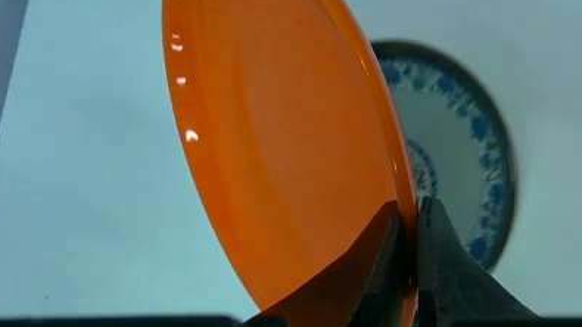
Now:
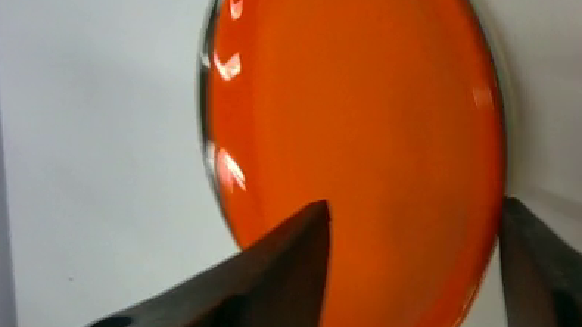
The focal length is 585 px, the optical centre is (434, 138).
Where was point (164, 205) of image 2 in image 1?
[186, 230]
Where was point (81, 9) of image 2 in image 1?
[129, 61]
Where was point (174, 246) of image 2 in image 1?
[190, 265]
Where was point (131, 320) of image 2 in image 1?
on the gripper
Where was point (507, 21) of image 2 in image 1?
[511, 127]
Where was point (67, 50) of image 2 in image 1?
[101, 91]
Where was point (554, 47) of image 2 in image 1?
[539, 147]
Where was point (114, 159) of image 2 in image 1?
[135, 188]
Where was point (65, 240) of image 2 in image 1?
[48, 258]
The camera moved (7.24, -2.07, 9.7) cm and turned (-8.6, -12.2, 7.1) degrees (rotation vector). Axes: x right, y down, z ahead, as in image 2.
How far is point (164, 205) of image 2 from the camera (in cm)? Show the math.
Same point in image 1: (186, 230)
Lens distortion: small
Corrected for the turn = (186, 230) rotated by (8.6, 12.2, -7.1) degrees = (332, 159)
Parallax in x = 332 - 164 = 168 px
Pixels from centre = 332 - 434 = -102 px
Depth = (focal length × move right - pixels from centre × move ahead) / parallax = (585 × 7.24 - (-102) × 9.7) / 168 = (4235.4 - (-989.4)) / 168 = 5224.8 / 168 = 31.1 cm
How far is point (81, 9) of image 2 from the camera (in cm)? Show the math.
Same point in image 1: (129, 61)
Lens distortion: small
Corrected for the turn = (129, 61) rotated by (8.6, 12.2, -7.1) degrees = (256, 9)
Parallax in x = 256 - 81 = 175 px
Pixels from centre = 256 - 434 = -178 px
Depth = (focal length × move right - pixels from centre × move ahead) / parallax = (585 × 7.24 - (-178) × 9.7) / 175 = (4235.4 - (-1726.6)) / 175 = 5962 / 175 = 34.1 cm
